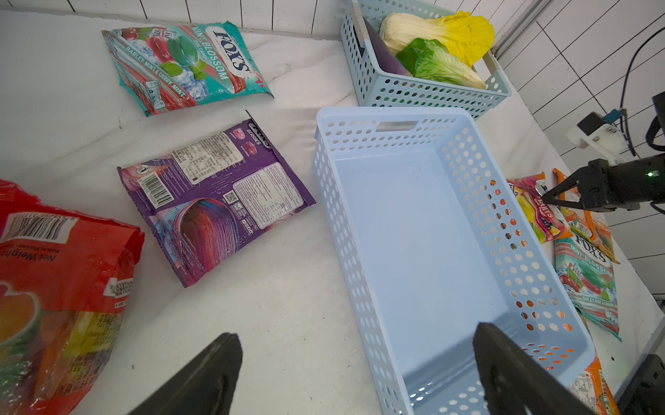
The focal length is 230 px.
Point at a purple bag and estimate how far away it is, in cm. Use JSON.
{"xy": [211, 195], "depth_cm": 24.4}
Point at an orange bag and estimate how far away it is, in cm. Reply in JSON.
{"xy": [70, 254], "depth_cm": 17.0}
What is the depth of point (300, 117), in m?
0.35
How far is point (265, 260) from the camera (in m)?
0.26
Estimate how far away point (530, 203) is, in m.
0.42
